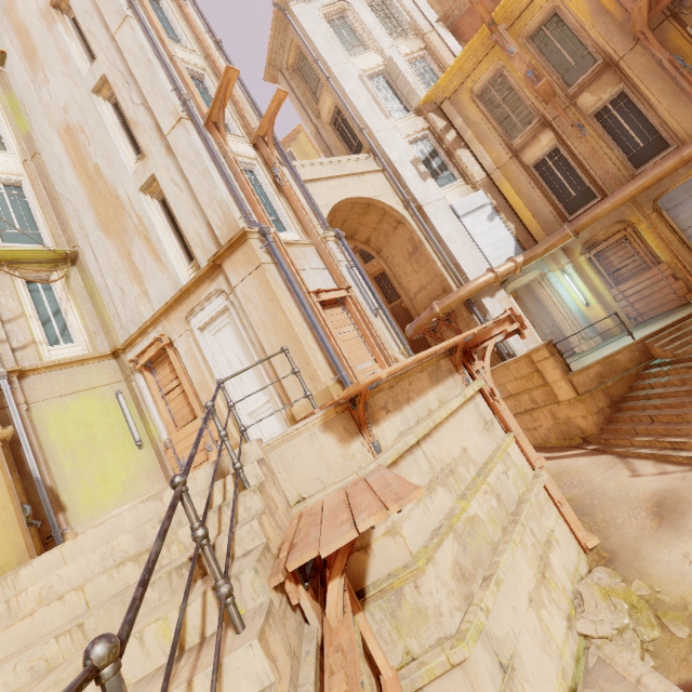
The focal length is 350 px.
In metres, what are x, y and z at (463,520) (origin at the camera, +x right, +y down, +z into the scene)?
(1.74, 2.59, 5.13)

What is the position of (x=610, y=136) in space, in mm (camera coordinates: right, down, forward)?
(9276, -7341, 12141)

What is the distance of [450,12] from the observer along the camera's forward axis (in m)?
15.8

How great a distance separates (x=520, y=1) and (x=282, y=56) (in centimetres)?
1107

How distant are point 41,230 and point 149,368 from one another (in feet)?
20.0

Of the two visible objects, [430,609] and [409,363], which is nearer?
[430,609]

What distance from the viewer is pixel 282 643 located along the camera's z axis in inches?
85.2

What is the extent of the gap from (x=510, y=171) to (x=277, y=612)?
1621 centimetres

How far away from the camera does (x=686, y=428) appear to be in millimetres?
7875

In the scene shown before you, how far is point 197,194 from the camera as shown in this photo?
8.89m

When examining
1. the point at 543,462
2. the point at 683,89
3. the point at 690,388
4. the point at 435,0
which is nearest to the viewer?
the point at 543,462

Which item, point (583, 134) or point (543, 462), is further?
point (583, 134)

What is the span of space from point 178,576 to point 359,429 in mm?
2647

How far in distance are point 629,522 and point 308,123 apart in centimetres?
1993

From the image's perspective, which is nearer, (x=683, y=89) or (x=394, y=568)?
(x=394, y=568)

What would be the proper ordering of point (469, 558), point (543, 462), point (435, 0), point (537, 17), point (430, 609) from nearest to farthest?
1. point (430, 609)
2. point (469, 558)
3. point (543, 462)
4. point (537, 17)
5. point (435, 0)

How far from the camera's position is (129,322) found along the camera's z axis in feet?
33.7

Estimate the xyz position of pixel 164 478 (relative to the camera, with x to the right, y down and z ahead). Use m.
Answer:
(-4.94, 3.61, 9.44)

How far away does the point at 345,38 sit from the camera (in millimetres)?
16250

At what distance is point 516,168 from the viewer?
45.2ft

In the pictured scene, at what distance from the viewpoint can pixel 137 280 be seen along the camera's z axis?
1006cm

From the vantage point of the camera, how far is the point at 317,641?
2.64 metres

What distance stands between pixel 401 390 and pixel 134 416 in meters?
7.97
